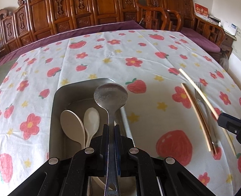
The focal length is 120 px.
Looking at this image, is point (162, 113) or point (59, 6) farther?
point (59, 6)

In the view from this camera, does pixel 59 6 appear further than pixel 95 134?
Yes

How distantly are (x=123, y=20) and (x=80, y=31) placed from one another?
470mm

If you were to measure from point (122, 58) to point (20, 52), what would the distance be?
1.11 m

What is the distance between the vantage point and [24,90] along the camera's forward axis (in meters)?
0.28

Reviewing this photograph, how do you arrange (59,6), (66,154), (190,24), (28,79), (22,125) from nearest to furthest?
(66,154)
(22,125)
(28,79)
(59,6)
(190,24)

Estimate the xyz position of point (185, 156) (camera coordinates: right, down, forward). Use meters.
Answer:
(0.124, 0.109, 0.175)

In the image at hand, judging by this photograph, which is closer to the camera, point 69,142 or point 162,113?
point 69,142

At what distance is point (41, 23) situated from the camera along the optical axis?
82.4 cm

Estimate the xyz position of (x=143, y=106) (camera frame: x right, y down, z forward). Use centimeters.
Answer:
(4.9, 1.9, 24.7)

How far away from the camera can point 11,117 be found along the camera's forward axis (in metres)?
0.21

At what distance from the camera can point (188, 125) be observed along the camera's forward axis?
215 millimetres

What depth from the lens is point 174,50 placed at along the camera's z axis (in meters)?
0.42

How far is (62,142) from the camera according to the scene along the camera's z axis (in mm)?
179

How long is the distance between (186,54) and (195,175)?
1.431ft

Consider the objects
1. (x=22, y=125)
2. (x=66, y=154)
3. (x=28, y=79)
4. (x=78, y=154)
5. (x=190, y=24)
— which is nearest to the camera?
(x=78, y=154)

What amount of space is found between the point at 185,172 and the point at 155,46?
1.529ft

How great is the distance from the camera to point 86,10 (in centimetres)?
88.1

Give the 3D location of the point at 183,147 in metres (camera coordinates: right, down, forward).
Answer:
(0.124, 0.094, 0.186)

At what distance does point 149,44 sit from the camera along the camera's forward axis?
0.44 metres

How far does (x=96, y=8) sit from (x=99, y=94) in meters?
1.17

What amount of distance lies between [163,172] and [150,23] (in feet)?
3.43

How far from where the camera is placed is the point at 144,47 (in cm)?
41.8
